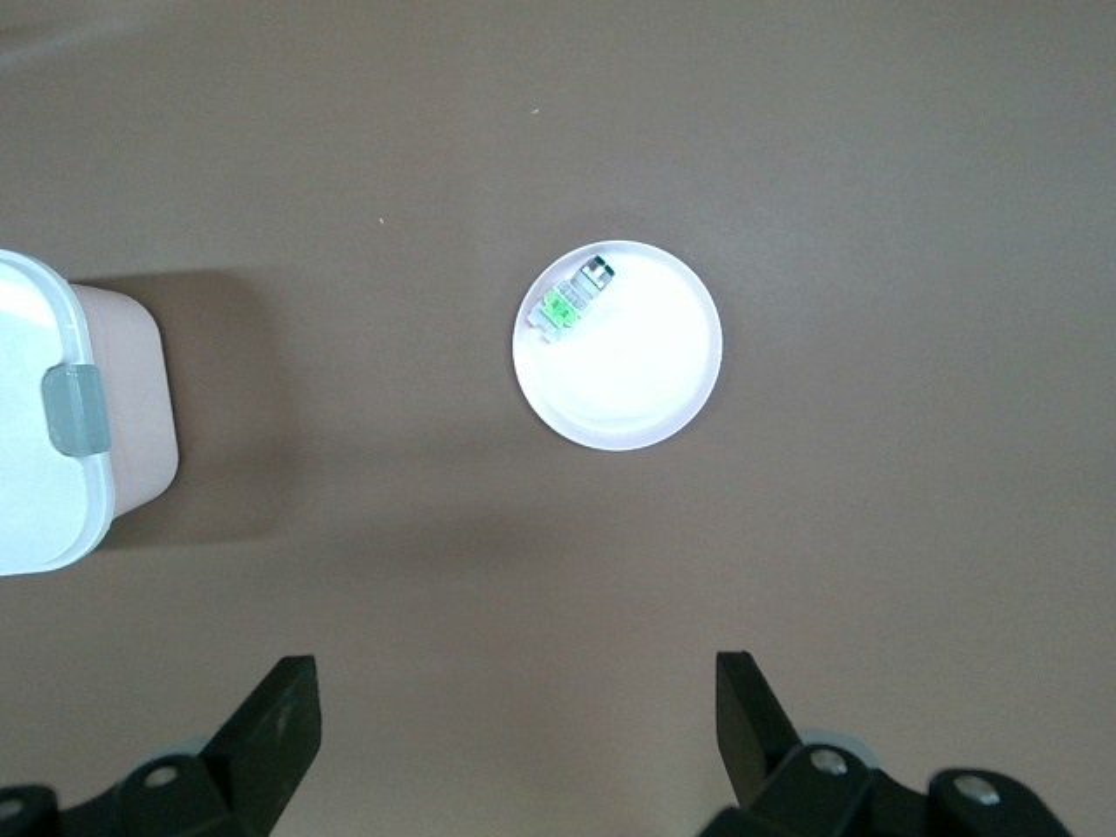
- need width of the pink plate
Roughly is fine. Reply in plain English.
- About 19 centimeters.
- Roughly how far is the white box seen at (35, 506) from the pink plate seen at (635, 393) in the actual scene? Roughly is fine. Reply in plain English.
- It's about 48 centimeters.
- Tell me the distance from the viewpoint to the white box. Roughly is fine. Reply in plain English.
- 49 centimeters, roughly.
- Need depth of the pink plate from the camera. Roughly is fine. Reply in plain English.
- The depth is 62 centimeters.
